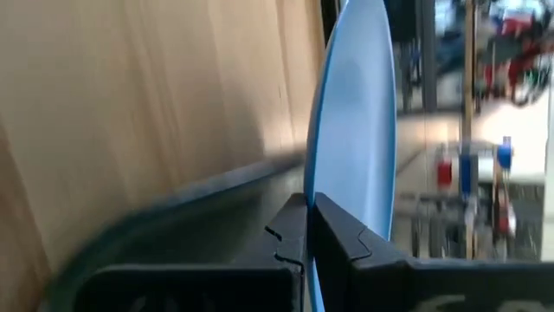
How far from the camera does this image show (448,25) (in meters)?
2.51

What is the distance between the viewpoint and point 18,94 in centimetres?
13.1

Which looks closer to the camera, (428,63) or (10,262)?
(10,262)

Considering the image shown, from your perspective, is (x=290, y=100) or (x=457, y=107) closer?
(x=290, y=100)

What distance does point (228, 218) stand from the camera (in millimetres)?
235

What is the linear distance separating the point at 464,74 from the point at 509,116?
1555 mm

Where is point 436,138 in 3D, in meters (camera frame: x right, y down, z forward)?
(2.307, -0.276, 4.126)

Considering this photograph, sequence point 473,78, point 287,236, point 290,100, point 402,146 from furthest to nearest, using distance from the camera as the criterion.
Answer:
point 402,146 → point 473,78 → point 290,100 → point 287,236

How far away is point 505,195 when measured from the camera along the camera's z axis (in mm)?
3728

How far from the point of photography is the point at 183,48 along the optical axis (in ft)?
0.66

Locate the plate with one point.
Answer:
(354, 113)

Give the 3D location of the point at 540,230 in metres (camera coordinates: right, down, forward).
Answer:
(3.251, 0.924, 3.481)

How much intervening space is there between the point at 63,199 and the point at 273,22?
0.23 m

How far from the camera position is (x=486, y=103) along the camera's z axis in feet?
8.91

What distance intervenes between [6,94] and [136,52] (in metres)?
0.07

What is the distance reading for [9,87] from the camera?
0.421 feet

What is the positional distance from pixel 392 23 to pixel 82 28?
2713mm

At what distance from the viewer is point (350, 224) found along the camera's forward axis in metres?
0.08
